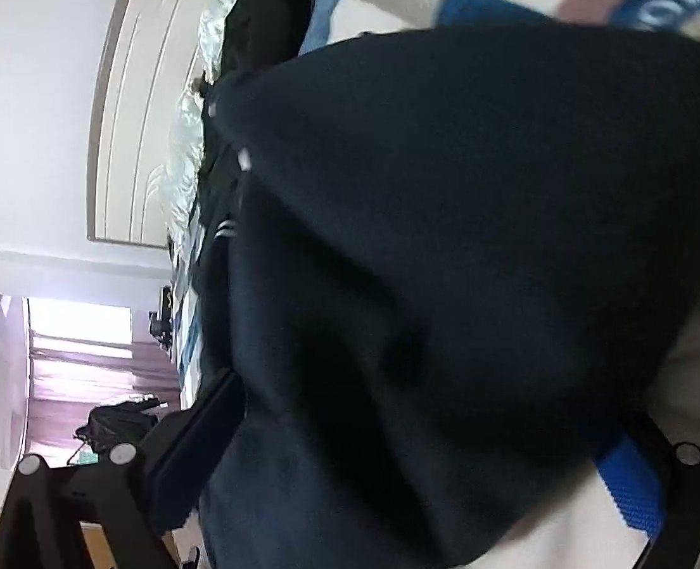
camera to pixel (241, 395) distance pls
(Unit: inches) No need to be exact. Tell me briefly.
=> The distance from the camera to pixel (241, 395) is 4 inches.
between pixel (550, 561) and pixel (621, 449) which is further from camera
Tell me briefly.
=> For pixel (550, 561) versus pixel (621, 449), the deeper object is pixel (550, 561).
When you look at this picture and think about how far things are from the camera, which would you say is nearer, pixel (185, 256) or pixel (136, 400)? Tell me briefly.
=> Between pixel (185, 256) and pixel (136, 400), the one that comes first in depth is pixel (185, 256).
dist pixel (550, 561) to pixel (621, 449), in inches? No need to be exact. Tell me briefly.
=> Between pixel (550, 561) and pixel (621, 449), the distance is 3 inches.
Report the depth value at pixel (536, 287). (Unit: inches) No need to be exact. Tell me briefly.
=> Pixel (536, 287) sits 3 inches from the camera.
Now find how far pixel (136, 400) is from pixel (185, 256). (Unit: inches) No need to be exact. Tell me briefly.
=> The Euclidean distance from pixel (185, 256) to pixel (136, 400) measures 80 inches.
